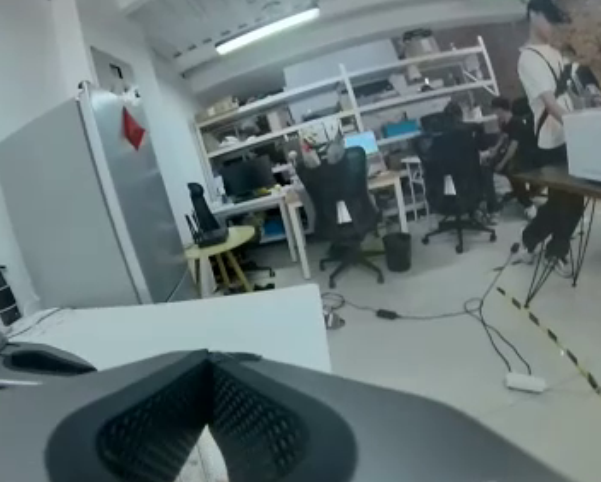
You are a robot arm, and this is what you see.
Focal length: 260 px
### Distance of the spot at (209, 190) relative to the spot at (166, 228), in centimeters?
221.3

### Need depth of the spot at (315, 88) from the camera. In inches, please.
113.9

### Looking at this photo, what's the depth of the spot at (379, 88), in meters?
4.080

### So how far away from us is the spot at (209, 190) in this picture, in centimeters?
312.9

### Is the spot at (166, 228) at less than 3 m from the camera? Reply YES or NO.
YES.

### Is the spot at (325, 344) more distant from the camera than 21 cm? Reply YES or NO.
YES.

